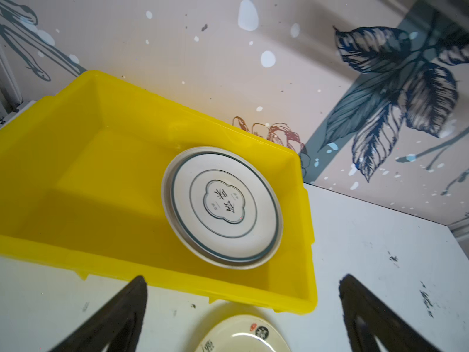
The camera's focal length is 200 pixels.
fingertip-to-white teal-rimmed round plate at (219, 199) lateral offset - left: 1.3 inches
forward reach from fingertips to the yellow plastic bin at (63, 202) - 6.4 inches
the yellow plastic bin at (63, 202) left/right from fingers - left: 9.4 inches
the white teal-rimmed round plate at (219, 199) approach-axis distance ahead of gripper - 7.6 inches
